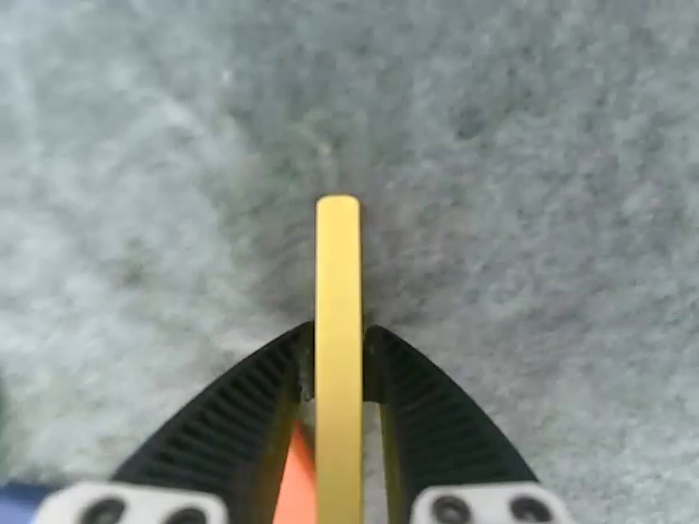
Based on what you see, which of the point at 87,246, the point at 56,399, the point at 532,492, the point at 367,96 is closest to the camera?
the point at 532,492

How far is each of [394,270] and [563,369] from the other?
0.172ft

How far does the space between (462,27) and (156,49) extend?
2.24 inches

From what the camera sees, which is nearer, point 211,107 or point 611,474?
point 211,107

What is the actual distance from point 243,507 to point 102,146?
76 mm

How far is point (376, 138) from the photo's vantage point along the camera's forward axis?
0.101 m

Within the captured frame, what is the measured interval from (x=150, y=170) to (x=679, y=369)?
0.136 metres

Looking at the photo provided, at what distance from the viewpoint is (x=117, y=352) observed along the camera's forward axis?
0.133 metres

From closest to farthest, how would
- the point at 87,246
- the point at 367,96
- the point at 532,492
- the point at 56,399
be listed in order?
1. the point at 532,492
2. the point at 367,96
3. the point at 87,246
4. the point at 56,399

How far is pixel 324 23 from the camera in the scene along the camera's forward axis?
0.297 feet

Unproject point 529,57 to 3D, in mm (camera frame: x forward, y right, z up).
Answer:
(93, 34, 37)

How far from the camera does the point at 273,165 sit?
0.104m

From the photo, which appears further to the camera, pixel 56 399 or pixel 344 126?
pixel 56 399

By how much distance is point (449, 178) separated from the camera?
105 mm

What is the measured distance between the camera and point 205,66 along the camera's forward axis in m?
0.095

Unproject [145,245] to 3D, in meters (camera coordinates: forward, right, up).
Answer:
(0.116, -0.046, 0.002)

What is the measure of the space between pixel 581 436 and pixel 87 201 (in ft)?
0.463

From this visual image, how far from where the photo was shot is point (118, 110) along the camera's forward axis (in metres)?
0.100

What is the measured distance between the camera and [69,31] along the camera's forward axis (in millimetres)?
93

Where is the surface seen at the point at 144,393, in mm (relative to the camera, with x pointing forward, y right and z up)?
(140, -56, -39)

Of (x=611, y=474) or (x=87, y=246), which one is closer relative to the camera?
(x=87, y=246)

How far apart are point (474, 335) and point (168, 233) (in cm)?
7.8

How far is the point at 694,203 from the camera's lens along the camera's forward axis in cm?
10.4
